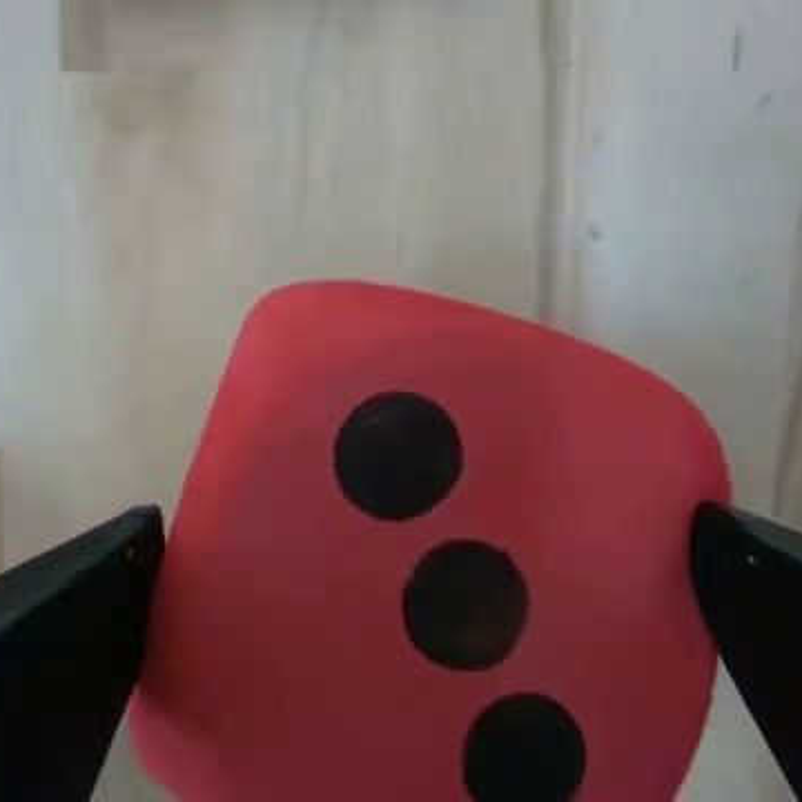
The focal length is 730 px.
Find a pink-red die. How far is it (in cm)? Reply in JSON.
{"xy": [428, 636], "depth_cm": 10.0}
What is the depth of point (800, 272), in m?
0.149
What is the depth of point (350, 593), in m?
0.099
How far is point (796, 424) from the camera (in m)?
0.154
